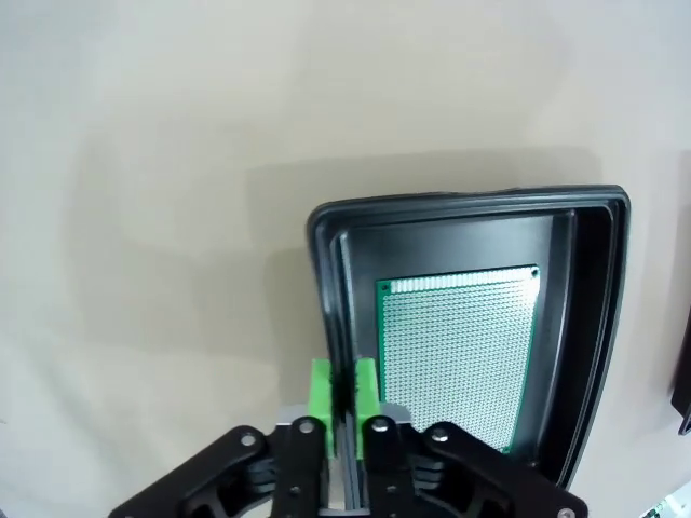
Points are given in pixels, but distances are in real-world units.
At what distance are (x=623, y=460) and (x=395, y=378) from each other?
241 millimetres

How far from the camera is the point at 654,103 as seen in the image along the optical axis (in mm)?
154

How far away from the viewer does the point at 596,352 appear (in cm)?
16.2

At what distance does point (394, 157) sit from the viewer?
6.04 inches

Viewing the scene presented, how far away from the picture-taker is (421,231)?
0.16 m

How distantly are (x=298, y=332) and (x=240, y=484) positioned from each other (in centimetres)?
8.7

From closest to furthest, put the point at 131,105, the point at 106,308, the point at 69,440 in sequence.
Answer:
the point at 131,105 → the point at 106,308 → the point at 69,440

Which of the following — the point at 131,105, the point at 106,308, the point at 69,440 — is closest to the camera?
the point at 131,105

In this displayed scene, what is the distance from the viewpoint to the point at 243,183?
0.15 metres

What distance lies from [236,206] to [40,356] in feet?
0.48

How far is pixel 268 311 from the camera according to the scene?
16.7 cm

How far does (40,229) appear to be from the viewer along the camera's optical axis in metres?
0.14

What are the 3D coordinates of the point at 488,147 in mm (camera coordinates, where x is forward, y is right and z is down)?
(155, 62, -51)

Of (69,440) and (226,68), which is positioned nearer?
(226,68)

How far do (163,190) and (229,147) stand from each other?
0.110ft

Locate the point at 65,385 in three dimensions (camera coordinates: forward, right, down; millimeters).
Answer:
(170, -156, 68)

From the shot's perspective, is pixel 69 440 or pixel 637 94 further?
pixel 69 440

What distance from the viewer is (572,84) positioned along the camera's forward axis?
150mm

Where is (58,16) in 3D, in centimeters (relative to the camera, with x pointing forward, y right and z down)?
(11.8, -13.5, -11.6)

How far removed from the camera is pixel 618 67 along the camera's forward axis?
0.15 m

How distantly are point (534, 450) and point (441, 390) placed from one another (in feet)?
0.30

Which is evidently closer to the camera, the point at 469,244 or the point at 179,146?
the point at 179,146

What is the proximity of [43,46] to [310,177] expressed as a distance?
14.9 cm
